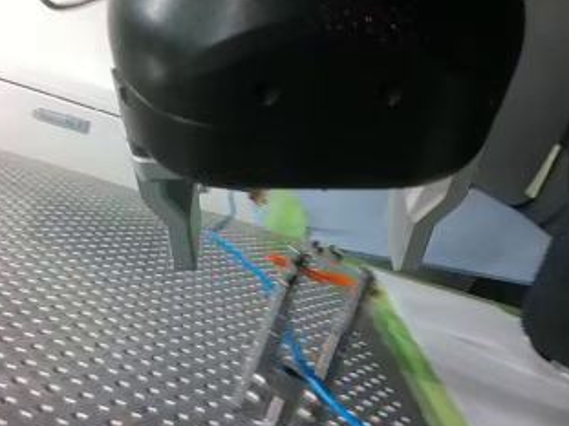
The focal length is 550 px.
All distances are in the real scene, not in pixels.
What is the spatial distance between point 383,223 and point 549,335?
1.066ft

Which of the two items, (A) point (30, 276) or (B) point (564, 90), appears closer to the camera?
(A) point (30, 276)

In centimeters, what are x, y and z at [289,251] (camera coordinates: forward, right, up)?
(78.1, 0.8, -5.4)

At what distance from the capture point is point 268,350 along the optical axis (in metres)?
0.190

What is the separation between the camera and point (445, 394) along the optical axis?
0.510 m

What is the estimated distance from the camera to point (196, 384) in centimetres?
38.3

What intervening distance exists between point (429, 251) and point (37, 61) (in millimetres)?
893

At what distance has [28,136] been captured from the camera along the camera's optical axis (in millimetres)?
1201

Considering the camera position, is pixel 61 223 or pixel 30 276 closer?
pixel 30 276

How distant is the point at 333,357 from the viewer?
0.194 meters

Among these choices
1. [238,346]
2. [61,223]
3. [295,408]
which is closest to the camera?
[295,408]

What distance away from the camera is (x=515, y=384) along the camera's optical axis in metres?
0.616

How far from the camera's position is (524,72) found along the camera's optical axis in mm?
1336

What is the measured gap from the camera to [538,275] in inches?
34.45

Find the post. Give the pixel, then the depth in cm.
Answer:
(260, 344), 18.9 cm

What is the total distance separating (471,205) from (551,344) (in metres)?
0.487

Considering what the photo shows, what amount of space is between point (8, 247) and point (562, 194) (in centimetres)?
114.3

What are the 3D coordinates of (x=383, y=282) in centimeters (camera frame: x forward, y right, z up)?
(80.0, 14.1, -9.9)
